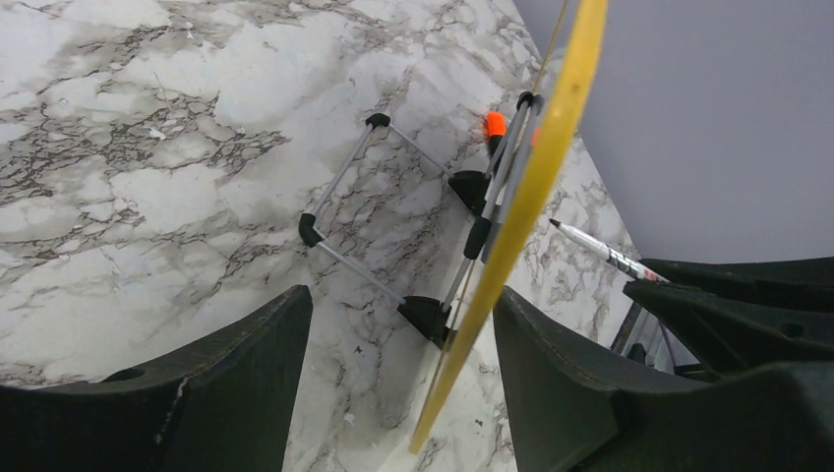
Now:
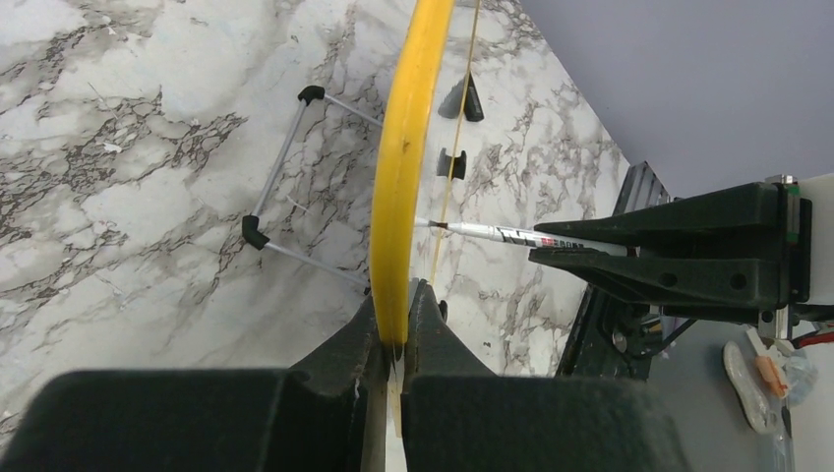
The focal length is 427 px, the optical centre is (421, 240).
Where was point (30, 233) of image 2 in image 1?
[52, 193]
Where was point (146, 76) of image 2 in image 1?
[208, 79]
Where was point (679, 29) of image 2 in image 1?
[711, 152]
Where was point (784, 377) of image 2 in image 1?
out of view
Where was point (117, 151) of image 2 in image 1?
[160, 138]
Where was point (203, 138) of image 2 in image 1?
[244, 146]
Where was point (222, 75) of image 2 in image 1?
[278, 96]
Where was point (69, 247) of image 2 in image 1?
[84, 215]
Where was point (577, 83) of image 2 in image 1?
[607, 184]
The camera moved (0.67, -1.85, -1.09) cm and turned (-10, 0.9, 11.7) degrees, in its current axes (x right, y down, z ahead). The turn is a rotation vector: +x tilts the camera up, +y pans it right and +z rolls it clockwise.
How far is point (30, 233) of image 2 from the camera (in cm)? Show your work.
In image 1: (52, 193)
Lens distortion: small
Without the rotation = (52, 193) rotated by (10, -0.9, -11.7) degrees = (23, 195)
Disparity in y = 195 − 233 = -38 px
Pixels from centre = 195 − 240 = -45 px
Depth = (focal length × move down − pixels from centre × move ahead) / disparity = (427 × (-1.85) − (-45) × (-1.09)) / (-38) = (-789.95 − 49.05) / (-38) = -839 / (-38) = 22.1 cm
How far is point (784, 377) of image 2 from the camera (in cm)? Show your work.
In image 1: out of view, so can't triangulate
Estimated depth ≈ 83.2 cm
